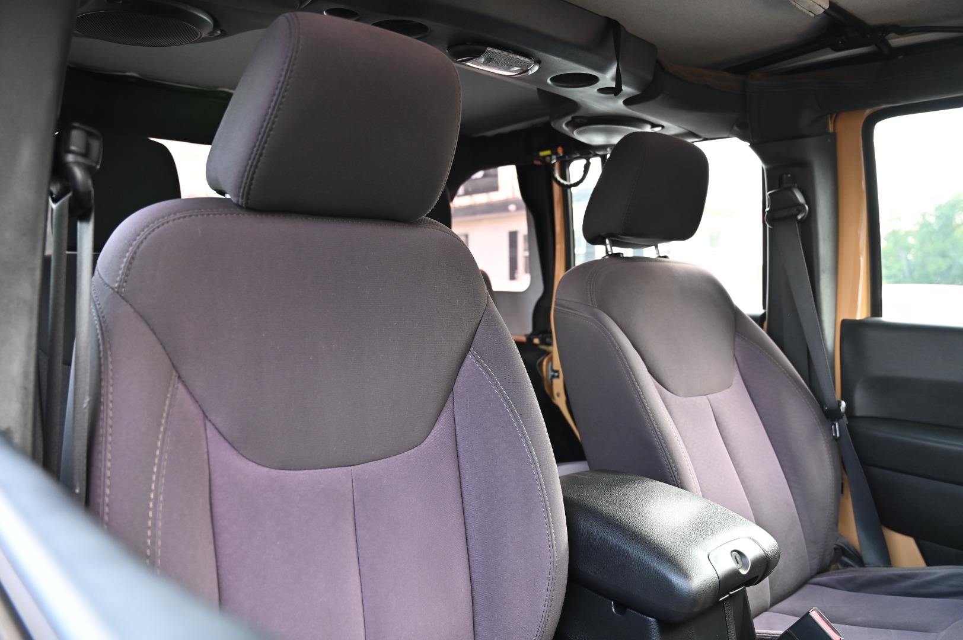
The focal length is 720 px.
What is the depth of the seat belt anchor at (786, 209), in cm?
134.0
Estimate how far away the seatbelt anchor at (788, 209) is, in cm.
134.0
